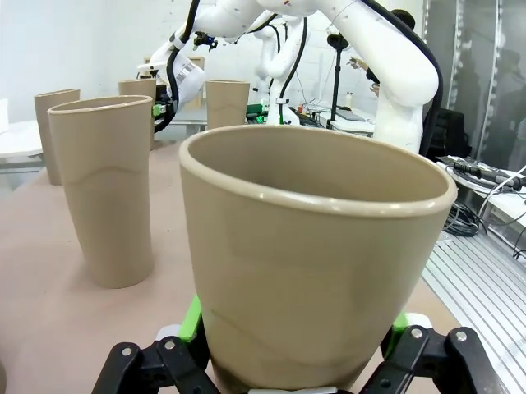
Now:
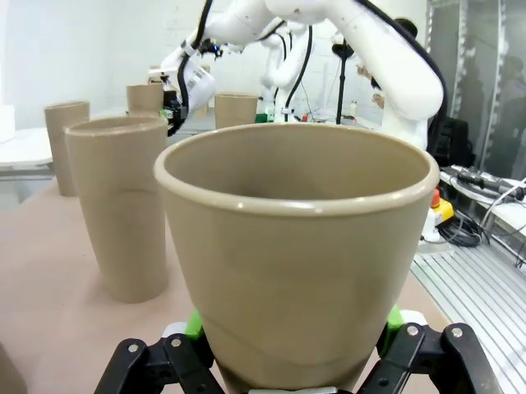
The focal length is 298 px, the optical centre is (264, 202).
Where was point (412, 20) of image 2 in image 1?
[410, 13]
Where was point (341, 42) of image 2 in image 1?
[336, 33]
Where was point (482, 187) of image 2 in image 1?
[478, 177]
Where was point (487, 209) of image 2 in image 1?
[484, 199]
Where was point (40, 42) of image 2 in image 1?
[34, 35]
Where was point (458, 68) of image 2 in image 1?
[454, 60]
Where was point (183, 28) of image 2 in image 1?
[177, 20]
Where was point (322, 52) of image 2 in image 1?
[317, 43]
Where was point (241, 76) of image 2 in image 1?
[236, 68]
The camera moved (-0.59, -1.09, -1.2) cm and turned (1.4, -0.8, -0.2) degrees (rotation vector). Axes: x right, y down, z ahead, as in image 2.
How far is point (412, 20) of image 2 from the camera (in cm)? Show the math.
Same point in image 1: (410, 13)
Lens distortion: too large to triangulate
Depth ≈ 292.9 cm
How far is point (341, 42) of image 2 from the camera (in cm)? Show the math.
Same point in image 1: (336, 33)
Lens distortion: too large to triangulate
Depth ≈ 171.3 cm
